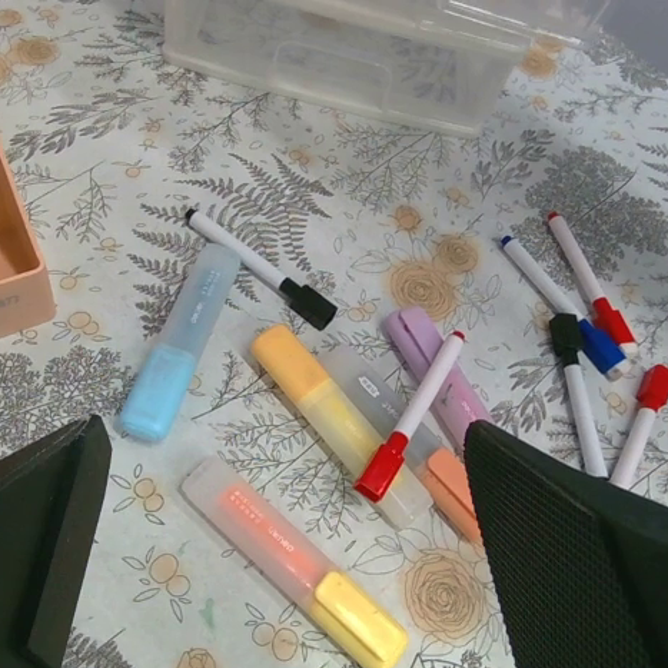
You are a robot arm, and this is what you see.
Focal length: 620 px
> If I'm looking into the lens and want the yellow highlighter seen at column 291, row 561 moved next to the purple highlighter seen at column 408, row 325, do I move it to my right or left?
left
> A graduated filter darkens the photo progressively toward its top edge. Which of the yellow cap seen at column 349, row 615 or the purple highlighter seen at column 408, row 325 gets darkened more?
the purple highlighter
